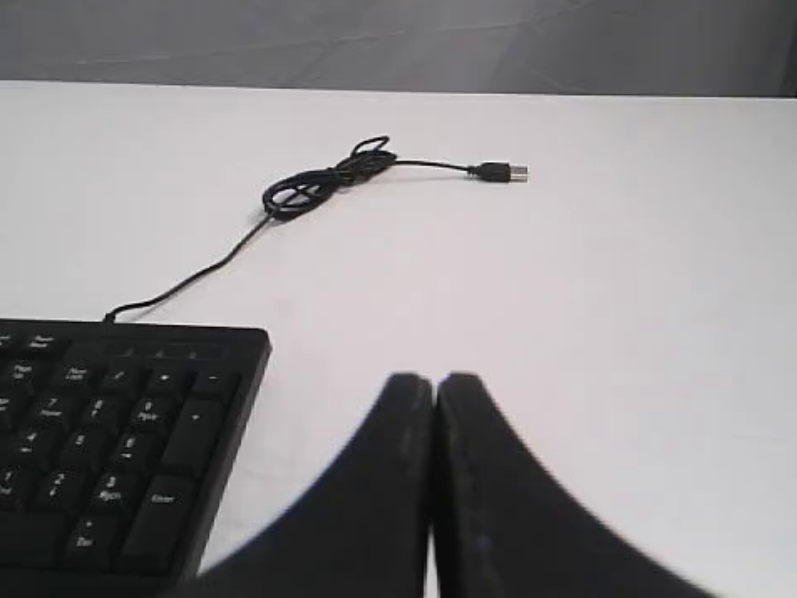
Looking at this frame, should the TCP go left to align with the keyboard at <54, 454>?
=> yes
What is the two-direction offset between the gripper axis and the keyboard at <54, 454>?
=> left: 13.4 cm, down: 10.5 cm
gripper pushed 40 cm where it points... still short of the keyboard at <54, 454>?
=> no
